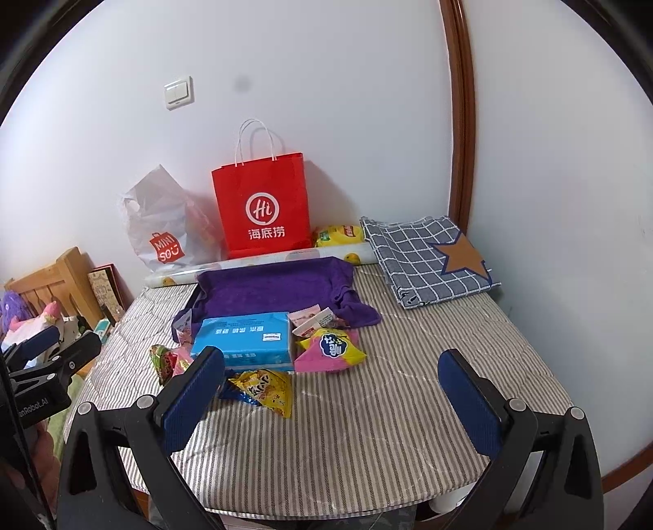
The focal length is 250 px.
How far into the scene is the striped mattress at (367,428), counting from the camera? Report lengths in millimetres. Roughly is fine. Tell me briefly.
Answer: 275 millimeters or so.
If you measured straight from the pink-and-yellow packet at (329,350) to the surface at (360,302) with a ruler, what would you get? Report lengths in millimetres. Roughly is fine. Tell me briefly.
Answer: Around 165 millimeters.
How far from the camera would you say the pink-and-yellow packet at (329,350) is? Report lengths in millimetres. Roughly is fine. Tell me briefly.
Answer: Roughly 329 millimeters from the viewpoint.
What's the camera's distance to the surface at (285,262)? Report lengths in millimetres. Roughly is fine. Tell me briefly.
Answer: Roughly 590 millimeters from the viewpoint.
